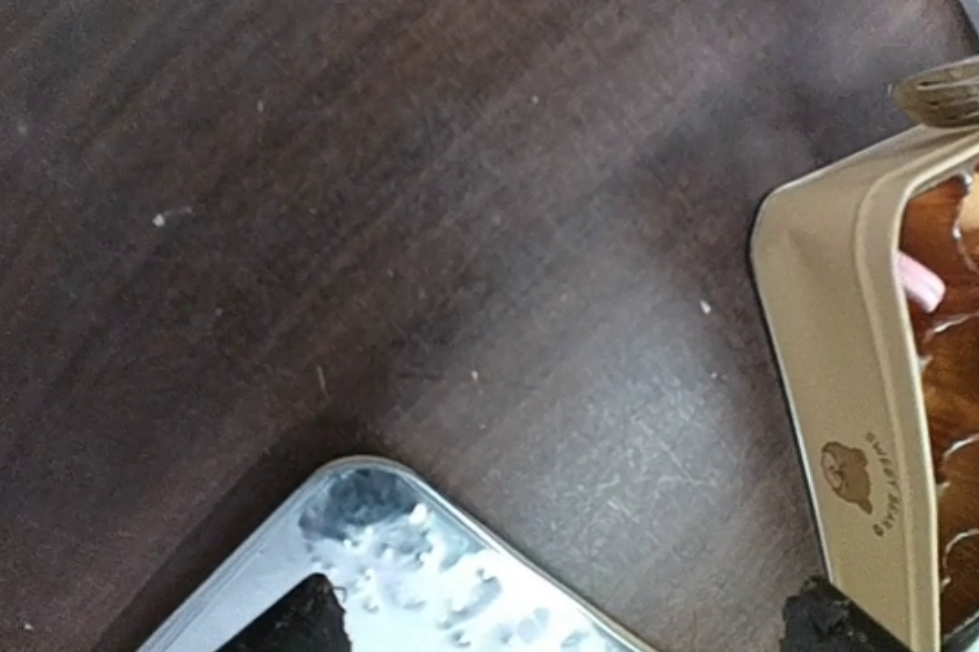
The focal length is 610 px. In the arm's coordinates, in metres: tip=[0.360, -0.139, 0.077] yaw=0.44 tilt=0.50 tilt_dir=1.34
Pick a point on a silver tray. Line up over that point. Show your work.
Silver tray: at (461, 631)
Where the gripper would land: (482, 485)
Error right in the image ≈ -0.008 m
Error up in the image ≈ -0.046 m
Image right, in the arm's axes = (cos(yaw), sin(yaw)) = (cos(0.44), sin(0.44)) = (0.905, 0.426)
Image up, in the arm's axes = (-sin(yaw), cos(yaw)) = (-0.426, 0.905)
Move = error right × image right + error up × image up = -0.008 × (0.905, 0.426) + (-0.046) × (-0.426, 0.905) = (0.012, -0.045) m
Goal = tip + move = (0.360, -0.139) + (0.012, -0.045) = (0.372, -0.184) m
Distance to move = √(0.012² + (-0.045)²) = 0.047 m
Lined up before the move (within 0.02 m)? 0.047 ≥ 0.02, so no
